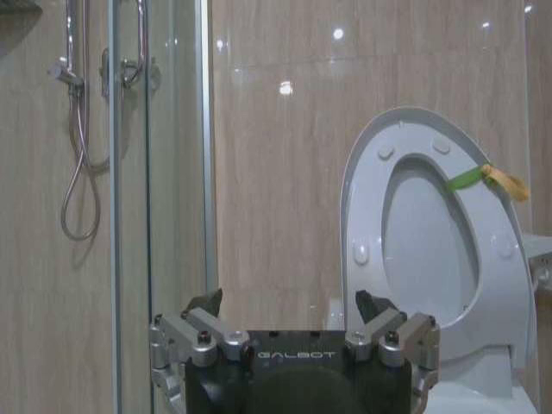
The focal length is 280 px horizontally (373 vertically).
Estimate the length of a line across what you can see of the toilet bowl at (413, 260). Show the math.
Real span ~ 37.8 cm
Opposite edges: (342, 261), (526, 259)
Span in pixels = sqrt((526 - 342)**2 + (261 - 259)**2) = 184 px
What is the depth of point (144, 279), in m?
0.60
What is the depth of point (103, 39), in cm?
105.2
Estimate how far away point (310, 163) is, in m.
1.00
